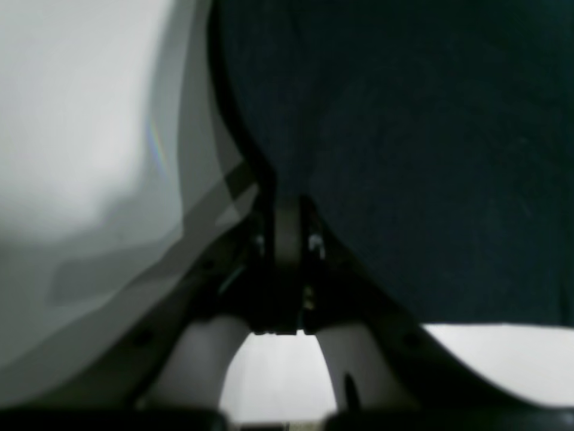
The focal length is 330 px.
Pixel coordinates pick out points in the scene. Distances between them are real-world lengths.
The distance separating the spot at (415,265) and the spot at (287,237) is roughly 9 cm.
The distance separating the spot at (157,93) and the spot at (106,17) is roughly 3 cm.
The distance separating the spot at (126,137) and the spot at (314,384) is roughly 13 cm.
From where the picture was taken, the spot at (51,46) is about 11 cm away.
